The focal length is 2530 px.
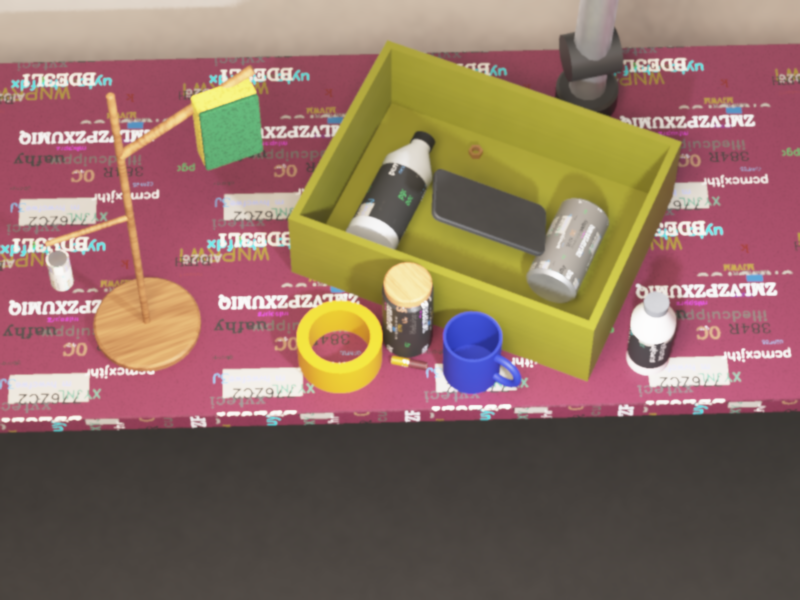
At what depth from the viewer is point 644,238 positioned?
3.139 metres

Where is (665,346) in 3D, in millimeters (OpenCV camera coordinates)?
(321, 56, 3062)

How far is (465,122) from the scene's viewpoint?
10.805ft

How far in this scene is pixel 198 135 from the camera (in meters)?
2.843

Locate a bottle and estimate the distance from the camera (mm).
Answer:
(651, 335), 3036 mm

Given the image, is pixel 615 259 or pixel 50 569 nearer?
pixel 615 259

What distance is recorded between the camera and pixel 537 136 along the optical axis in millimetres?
3252

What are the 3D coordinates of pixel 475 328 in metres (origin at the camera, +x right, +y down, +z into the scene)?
(0.092, 0.035, 3.097)

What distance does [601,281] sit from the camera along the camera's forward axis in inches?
125.22

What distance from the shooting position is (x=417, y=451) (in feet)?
13.195

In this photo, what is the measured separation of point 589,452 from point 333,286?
0.962m

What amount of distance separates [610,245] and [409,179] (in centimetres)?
26.8

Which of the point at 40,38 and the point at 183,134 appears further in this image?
the point at 40,38

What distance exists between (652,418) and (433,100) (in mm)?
961

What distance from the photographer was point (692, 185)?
10.702 ft

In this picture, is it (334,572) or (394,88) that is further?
(334,572)

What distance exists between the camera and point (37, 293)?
3.175 m

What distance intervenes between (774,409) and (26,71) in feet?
3.542
